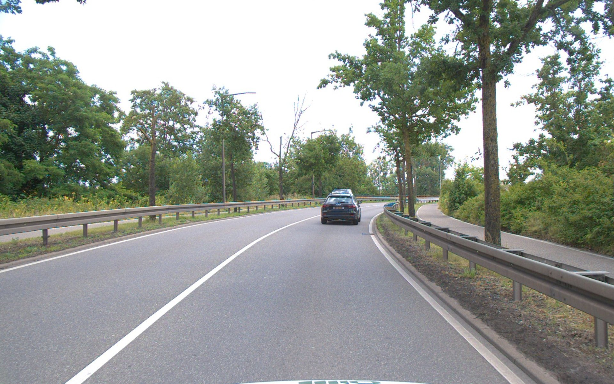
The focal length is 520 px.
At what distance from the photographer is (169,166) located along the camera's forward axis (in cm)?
4924

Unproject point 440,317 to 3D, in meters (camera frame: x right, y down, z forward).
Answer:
(1.61, 1.53, 6.48)

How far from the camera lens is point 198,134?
194 ft

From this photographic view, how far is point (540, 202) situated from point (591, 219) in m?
4.48

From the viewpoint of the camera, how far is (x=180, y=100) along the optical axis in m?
57.6

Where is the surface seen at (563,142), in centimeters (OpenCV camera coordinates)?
(931, -163, 1910)

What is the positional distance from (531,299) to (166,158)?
183 feet

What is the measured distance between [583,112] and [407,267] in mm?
12846

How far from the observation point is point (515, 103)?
19599 mm

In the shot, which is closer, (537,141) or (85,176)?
(537,141)

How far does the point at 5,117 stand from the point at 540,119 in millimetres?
31833

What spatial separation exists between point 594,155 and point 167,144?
47.3m

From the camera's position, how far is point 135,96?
5867cm

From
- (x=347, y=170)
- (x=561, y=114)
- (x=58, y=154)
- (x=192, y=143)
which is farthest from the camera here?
(x=347, y=170)

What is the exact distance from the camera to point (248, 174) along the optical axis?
4737 centimetres

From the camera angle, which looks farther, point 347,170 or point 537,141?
point 347,170

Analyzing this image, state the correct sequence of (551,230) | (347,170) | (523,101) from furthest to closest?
(347,170) → (523,101) → (551,230)

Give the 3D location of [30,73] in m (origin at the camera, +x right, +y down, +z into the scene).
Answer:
(-20.53, -7.99, 37.63)

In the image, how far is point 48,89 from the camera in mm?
33697

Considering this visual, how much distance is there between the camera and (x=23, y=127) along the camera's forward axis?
114 feet

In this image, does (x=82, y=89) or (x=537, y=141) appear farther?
(x=82, y=89)

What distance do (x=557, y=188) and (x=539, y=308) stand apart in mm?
11092

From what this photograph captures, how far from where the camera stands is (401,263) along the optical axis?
36.5 feet
